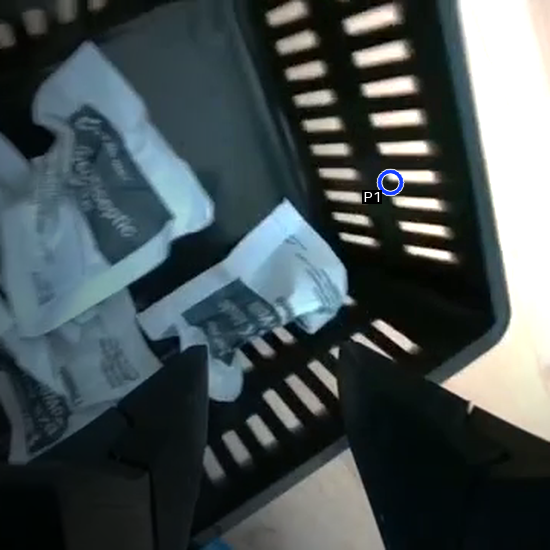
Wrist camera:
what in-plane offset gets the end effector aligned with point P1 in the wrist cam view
2.8 cm right / 3.7 cm up
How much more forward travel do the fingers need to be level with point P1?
1.9 cm
